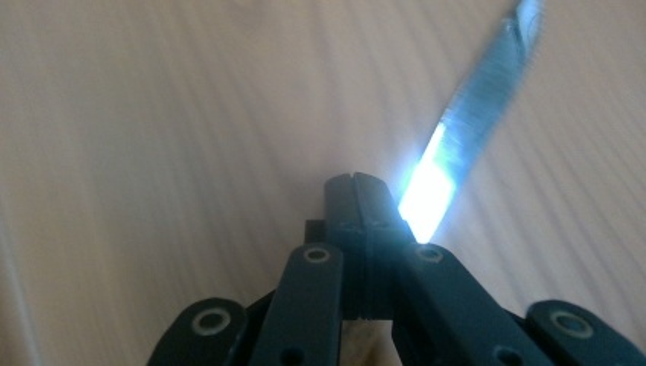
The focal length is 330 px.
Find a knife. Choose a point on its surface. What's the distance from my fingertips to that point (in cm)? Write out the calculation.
Where the fingertips would meet: pixel (348, 202), depth ≈ 11.2 cm
Knife: pixel (470, 119), depth ≈ 11.2 cm
Ahead = object depth - fingertip depth = 11.2 - 11.2 = 0.0 cm
Right of the fingertips ≈ 4.1 cm
Down from the fingertips ≈ -2.8 cm
Distance = √(ahead² + right² + down²) = √(0.0² + 4.1² + (-2.8)²) = 5.0 cm
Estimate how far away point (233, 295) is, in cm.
11.1
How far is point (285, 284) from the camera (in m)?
0.062
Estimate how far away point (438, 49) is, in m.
0.116
